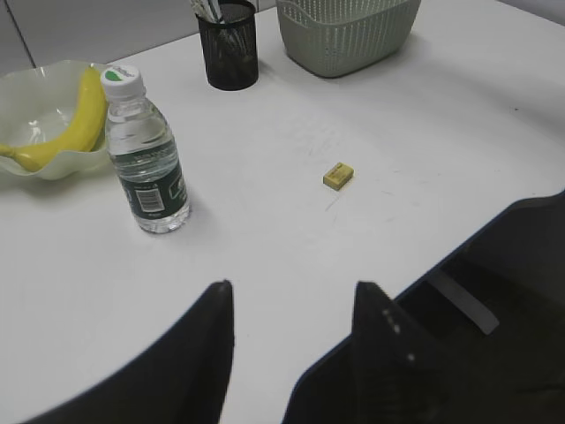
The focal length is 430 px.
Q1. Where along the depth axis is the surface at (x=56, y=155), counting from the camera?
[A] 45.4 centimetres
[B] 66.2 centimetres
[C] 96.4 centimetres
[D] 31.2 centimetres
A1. A

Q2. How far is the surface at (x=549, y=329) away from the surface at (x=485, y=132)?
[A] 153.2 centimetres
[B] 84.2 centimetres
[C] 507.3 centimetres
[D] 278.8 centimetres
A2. B

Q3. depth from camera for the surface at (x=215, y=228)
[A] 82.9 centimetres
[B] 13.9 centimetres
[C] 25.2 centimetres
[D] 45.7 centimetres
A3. D

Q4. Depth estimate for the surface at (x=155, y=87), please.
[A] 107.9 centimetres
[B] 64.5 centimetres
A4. B

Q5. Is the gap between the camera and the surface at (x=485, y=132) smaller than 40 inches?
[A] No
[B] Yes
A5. B

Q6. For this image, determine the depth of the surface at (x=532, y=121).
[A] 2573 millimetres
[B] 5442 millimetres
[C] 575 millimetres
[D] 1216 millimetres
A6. C

